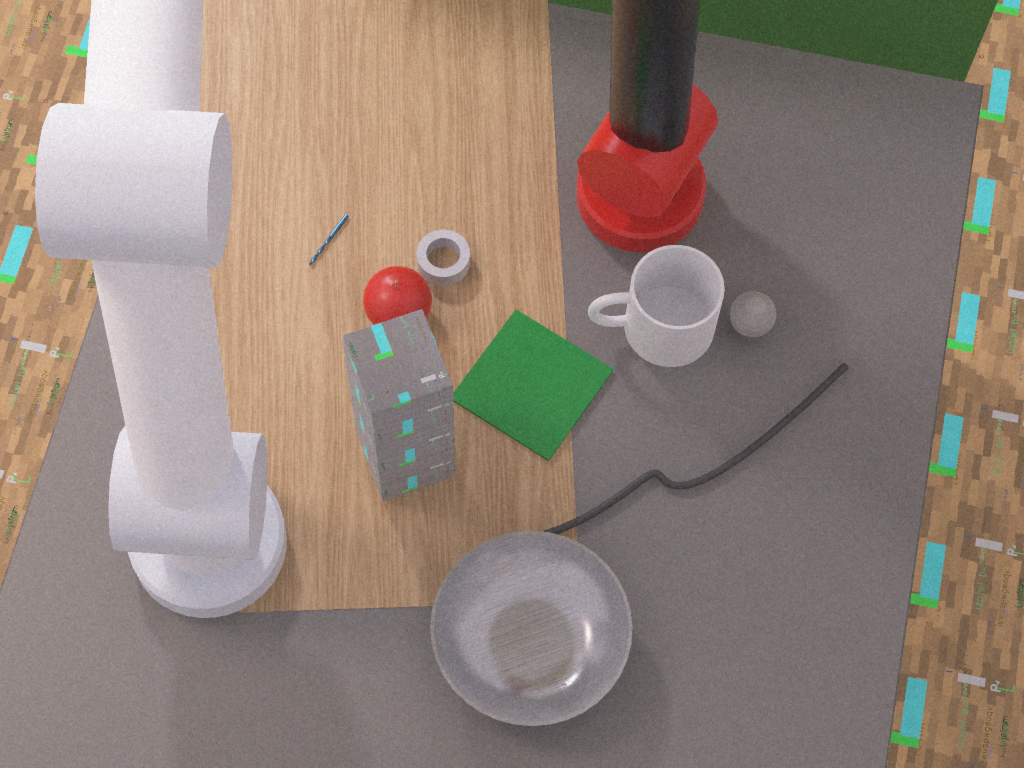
[request] What's the spatial distance between the bowl located at column 531, row 628 and the spot at column 389, row 314?
[reply] Just about 31 centimeters.
[request] Is the bowl located at column 531, row 628 less than 430 centimeters away from where the picture was taken?
[reply] Yes
[request] Measure the straight-line distance from the mug located at column 668, row 305 to the spot at column 268, row 362.
[reply] Somewhere around 38 centimeters.
[request] Tell me the distance between the spot at column 761, row 318 and the spot at column 185, row 262.
[reply] About 66 centimeters.
